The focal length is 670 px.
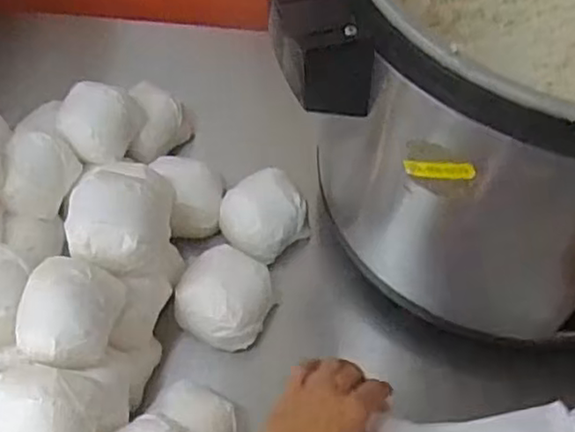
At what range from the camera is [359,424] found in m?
0.496

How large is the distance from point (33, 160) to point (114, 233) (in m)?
0.134

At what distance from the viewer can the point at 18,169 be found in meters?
0.614

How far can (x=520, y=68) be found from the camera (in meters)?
0.560

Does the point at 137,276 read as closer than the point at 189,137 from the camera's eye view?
Yes

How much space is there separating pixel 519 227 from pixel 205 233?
11.39 inches

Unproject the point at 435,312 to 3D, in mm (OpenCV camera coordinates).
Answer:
(131, 86, 597)

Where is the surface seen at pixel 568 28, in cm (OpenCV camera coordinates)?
(22.9, -15.2, 55.2)

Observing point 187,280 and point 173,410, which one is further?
point 187,280

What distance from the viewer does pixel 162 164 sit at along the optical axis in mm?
667

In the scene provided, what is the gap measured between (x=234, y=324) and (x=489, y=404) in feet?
0.776

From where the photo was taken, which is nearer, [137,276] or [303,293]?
[137,276]

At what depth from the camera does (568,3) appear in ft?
1.815

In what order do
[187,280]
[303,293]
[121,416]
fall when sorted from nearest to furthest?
[121,416] → [187,280] → [303,293]

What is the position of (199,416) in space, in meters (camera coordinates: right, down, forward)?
(-0.071, 0.162, 0.538)

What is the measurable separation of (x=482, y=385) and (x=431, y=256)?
129mm

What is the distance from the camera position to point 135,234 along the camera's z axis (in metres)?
0.547

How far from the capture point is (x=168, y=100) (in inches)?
28.35

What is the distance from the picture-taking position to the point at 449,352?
0.636 metres

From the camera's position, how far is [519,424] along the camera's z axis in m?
0.581

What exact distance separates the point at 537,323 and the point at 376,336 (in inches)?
6.45

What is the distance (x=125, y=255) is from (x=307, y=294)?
0.712ft

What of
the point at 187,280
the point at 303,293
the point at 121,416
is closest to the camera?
the point at 121,416
